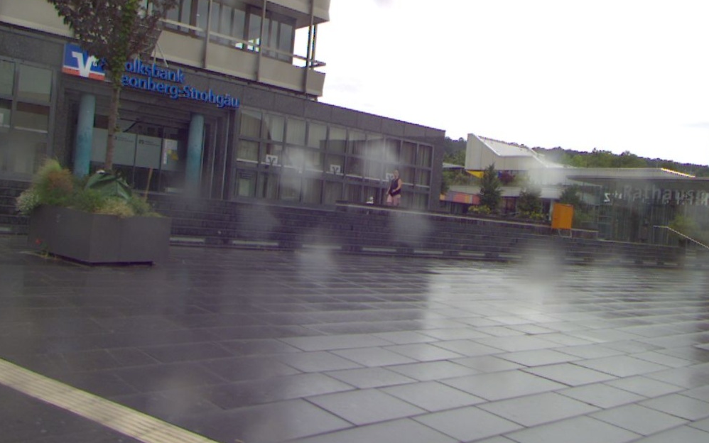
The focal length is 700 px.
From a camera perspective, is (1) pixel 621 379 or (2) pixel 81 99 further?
(2) pixel 81 99

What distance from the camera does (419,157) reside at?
30.5 metres

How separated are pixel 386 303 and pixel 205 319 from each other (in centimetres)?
325

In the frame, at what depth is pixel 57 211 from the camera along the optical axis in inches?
407

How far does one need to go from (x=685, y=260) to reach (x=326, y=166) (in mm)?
17969

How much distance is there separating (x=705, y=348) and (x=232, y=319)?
6.24 metres

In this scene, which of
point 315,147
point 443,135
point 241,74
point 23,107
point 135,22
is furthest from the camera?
point 443,135

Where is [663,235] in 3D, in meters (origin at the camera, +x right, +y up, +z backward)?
(17.33, -0.76, -39.50)

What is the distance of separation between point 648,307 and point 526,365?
7.47m

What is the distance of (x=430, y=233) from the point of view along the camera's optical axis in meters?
21.9

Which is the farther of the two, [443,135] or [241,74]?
[443,135]

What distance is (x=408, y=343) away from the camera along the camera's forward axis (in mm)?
7348

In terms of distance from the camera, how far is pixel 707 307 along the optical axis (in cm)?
1471

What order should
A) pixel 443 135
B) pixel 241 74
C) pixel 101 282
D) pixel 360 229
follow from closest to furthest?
pixel 101 282, pixel 360 229, pixel 241 74, pixel 443 135

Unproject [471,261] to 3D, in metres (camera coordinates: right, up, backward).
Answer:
(3.56, -1.19, -21.44)

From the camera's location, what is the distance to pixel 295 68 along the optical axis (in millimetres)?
30272

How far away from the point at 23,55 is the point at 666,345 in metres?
17.7

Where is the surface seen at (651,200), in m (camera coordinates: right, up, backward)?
(17.85, 1.22, -42.20)

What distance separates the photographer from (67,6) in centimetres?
1084

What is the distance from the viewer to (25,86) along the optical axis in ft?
63.5

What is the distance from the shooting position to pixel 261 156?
2466 cm

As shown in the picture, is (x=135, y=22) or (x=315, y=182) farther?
(x=315, y=182)

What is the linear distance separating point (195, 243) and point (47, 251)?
4.93 metres
